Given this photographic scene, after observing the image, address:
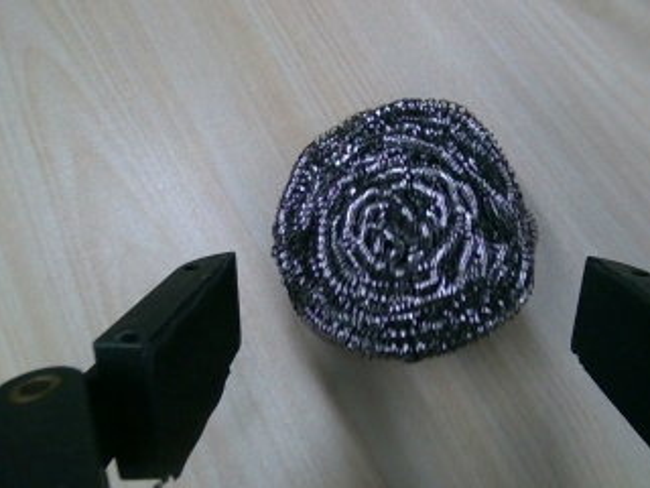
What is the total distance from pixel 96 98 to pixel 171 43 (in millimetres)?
31

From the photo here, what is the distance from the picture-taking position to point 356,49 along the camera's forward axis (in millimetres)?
140

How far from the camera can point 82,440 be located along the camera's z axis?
5.3 centimetres

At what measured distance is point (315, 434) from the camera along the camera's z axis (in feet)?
0.416

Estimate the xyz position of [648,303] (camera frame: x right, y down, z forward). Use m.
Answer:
(0.053, 0.010, 0.068)

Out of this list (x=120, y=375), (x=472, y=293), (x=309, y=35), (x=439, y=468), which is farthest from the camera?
(x=309, y=35)

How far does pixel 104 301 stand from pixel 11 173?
5.6 cm

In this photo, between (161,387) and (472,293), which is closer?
(161,387)

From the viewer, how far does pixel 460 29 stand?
0.135 m

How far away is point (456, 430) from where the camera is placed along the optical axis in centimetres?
12.0

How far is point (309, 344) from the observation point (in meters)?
0.130

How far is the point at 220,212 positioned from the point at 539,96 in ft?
0.340

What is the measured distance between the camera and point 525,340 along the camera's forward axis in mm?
119

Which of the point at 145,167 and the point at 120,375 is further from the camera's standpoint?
the point at 145,167

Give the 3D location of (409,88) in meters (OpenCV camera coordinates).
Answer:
(0.026, -0.048, 0.135)

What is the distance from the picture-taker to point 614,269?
0.079m

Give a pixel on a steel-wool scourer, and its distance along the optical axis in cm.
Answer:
[401, 226], 9.0 cm

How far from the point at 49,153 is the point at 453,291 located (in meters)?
0.140
